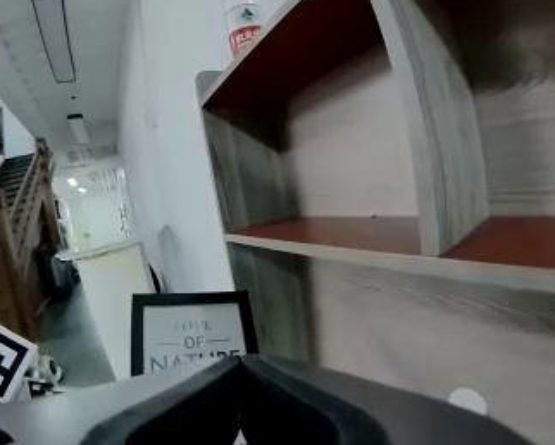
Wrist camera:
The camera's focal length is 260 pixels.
Which of the two, the spot at pixel [123, 414] or the spot at pixel [68, 99], is further from the camera?
The spot at pixel [68, 99]
Please give distance of the spot at pixel [102, 175] from the spot at pixel [404, 264]. Use centimetres.
503.8 centimetres
Determine the additional camera distance of the spot at pixel [290, 278] over the spot at pixel [452, 249]. Use centimetres.
31.6 centimetres
From the spot at pixel [452, 249], how far is the spot at pixel [68, 99] (centimetres)?
401.6 centimetres
Depth of the spot at pixel [404, 264] from the viewer (centimetres)?
16.5 centimetres
Give me the difference in range between the spot at pixel [102, 175] and the spot at pixel [33, 333], the first being farther. Use centimetres.
217.9 centimetres
distance the spot at pixel [33, 333] and the spot at pixel [123, 414]
Use centimetres.
312.3 centimetres
